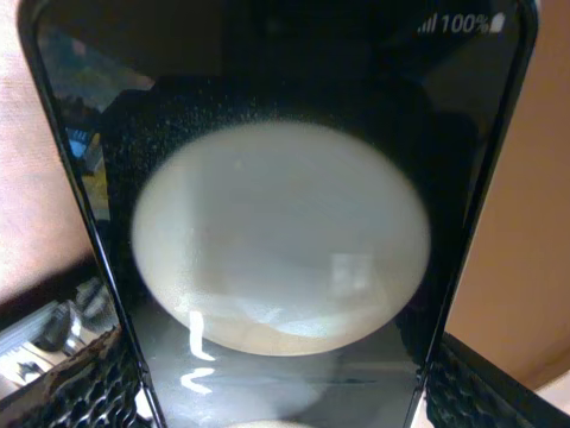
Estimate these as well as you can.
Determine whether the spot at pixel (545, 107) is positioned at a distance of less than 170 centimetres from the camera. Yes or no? yes
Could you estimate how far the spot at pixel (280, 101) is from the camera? 6.2 centimetres
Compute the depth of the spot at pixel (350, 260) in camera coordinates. 7.8 centimetres
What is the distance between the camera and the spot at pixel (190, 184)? 7.0 centimetres
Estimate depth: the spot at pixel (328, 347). 8.9 centimetres
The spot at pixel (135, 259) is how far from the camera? 7.8 centimetres
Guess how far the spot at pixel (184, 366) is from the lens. 9.5 centimetres
